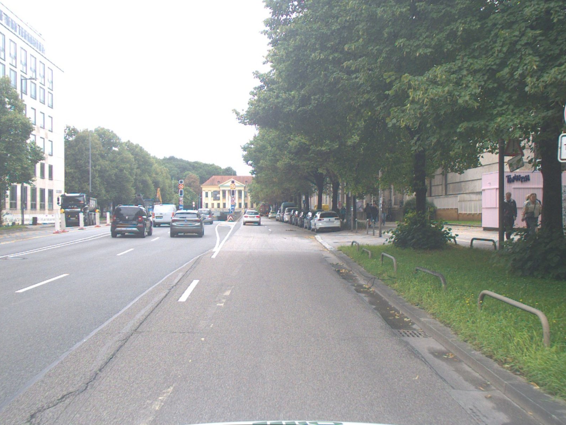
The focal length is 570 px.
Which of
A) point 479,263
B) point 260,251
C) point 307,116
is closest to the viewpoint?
point 479,263

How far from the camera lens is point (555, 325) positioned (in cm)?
594

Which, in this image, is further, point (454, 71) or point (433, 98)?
point (454, 71)

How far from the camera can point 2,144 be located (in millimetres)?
43601

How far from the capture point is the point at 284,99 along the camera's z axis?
17170 mm

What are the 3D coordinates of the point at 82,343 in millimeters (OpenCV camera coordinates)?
(-2304, 1435, 6523)

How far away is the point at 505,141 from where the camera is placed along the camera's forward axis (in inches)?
293

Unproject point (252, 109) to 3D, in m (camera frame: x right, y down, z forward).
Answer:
(-0.95, -3.04, 17.65)

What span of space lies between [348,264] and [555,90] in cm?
913

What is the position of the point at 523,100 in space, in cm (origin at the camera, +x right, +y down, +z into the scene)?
(349, -155, 840)

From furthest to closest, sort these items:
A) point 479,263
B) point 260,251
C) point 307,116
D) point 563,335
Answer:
1. point 260,251
2. point 307,116
3. point 479,263
4. point 563,335

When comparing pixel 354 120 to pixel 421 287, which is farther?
pixel 354 120

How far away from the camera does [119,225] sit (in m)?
29.1

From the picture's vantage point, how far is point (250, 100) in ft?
55.1

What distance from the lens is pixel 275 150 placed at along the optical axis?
39.3 meters

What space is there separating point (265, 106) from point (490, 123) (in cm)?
951

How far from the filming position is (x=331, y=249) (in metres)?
22.2

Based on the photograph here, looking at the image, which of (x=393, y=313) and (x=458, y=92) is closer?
(x=458, y=92)

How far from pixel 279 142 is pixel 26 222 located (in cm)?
3431

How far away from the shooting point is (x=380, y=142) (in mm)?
20264

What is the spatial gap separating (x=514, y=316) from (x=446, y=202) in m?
49.0

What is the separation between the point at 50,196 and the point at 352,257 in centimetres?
6435

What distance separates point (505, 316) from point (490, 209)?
27.9 meters
